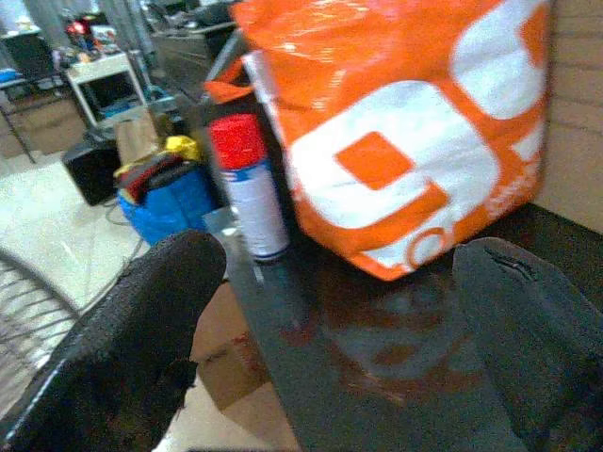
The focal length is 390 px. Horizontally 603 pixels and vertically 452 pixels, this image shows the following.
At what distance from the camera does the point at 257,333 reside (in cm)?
44.9

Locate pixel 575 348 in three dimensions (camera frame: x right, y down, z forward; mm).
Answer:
(43, 19, 60)

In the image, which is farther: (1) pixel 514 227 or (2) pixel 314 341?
(1) pixel 514 227

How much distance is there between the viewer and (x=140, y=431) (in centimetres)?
6.7

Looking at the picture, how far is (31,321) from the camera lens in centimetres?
26.3

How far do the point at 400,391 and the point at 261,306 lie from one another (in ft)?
0.66

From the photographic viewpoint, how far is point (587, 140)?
42.3cm

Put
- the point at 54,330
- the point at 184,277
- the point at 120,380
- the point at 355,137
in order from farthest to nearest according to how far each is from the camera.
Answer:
the point at 355,137, the point at 54,330, the point at 184,277, the point at 120,380

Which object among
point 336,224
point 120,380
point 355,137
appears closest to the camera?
point 120,380

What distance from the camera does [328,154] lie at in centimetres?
38.7

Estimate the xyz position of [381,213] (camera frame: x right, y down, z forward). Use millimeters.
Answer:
(82, -14, 409)

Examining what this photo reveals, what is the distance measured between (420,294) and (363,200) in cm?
13.1

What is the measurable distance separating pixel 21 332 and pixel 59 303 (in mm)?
29

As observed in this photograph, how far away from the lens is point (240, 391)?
1031mm

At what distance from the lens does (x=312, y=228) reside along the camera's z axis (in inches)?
19.49

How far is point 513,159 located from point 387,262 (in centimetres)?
18.3

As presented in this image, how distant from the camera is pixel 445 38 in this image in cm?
33.8

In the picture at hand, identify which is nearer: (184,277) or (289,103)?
(184,277)

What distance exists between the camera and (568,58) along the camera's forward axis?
409 mm

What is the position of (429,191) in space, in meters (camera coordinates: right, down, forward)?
(0.132, -0.037, 0.405)

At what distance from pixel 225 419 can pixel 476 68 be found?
96.5 centimetres

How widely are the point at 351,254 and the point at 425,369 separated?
0.15 metres

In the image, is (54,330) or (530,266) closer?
(530,266)
